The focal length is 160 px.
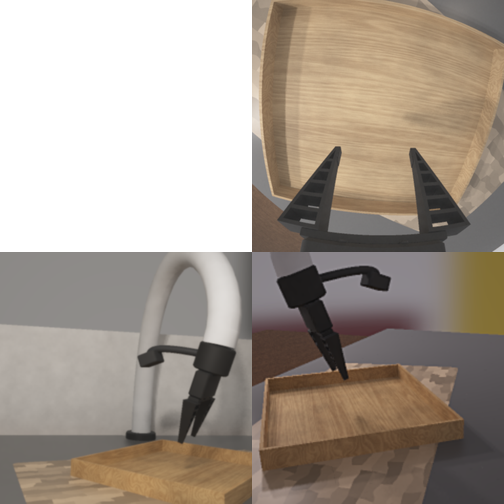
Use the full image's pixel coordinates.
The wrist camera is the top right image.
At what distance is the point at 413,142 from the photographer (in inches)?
8.60

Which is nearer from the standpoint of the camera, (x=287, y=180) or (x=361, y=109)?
(x=361, y=109)

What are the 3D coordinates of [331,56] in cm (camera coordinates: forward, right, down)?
(17.6, -5.5, -8.2)

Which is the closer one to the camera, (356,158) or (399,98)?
(399,98)

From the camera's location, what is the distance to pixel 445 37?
0.175 m

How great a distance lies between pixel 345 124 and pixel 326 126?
2.5cm

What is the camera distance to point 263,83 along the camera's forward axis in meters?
0.158

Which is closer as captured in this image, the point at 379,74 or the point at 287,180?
the point at 379,74

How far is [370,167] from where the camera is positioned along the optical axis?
0.745 ft

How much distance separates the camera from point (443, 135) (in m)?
0.218

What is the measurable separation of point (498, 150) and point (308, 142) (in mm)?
316

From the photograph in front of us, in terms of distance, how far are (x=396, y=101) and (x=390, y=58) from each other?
0.053 meters

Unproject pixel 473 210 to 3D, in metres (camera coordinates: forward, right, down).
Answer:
(0.289, 0.214, 0.189)

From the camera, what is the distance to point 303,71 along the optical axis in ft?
0.588

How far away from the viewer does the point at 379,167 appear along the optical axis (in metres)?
0.228

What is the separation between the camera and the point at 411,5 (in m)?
0.162

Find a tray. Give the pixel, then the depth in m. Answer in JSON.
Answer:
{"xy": [374, 99], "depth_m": 0.196}

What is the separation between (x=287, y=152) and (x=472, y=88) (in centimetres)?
28.0
